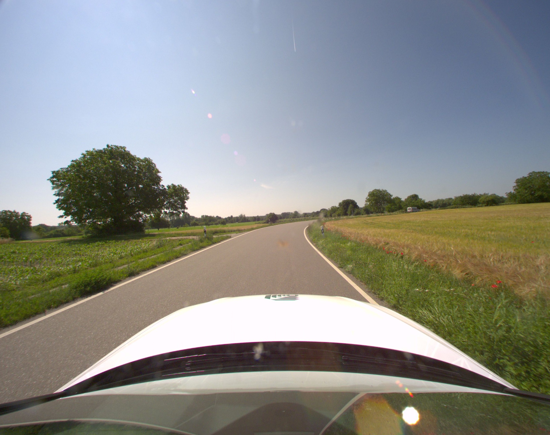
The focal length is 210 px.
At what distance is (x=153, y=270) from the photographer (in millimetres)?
6328

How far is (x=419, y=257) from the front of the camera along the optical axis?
580cm

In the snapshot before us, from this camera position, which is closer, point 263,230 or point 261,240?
point 261,240

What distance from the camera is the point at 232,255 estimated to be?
8615mm

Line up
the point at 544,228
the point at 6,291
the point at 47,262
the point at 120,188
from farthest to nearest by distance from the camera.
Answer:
the point at 120,188 → the point at 47,262 → the point at 544,228 → the point at 6,291

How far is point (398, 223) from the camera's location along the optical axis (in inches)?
949

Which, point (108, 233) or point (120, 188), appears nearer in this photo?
point (120, 188)

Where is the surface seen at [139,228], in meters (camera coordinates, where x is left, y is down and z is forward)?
(24.53, 2.10, 36.26)

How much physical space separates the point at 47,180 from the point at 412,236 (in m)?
46.1

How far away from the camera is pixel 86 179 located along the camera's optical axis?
104 ft

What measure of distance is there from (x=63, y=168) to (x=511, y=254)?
46.7 meters

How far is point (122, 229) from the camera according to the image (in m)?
33.4

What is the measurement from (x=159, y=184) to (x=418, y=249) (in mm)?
41085

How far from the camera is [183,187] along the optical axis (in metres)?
37.2

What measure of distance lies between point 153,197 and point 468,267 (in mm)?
38578

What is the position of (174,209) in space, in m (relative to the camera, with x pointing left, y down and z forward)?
(17.75, -1.09, 34.84)

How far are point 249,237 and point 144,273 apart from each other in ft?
33.6

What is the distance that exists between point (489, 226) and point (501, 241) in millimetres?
7220

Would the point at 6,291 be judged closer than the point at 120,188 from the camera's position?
Yes

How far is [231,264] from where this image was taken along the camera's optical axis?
22.3 ft

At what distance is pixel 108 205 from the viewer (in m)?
28.7

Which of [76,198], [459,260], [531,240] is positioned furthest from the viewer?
[76,198]

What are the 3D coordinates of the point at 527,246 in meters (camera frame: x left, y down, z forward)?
(-8.84, 1.05, 7.31)
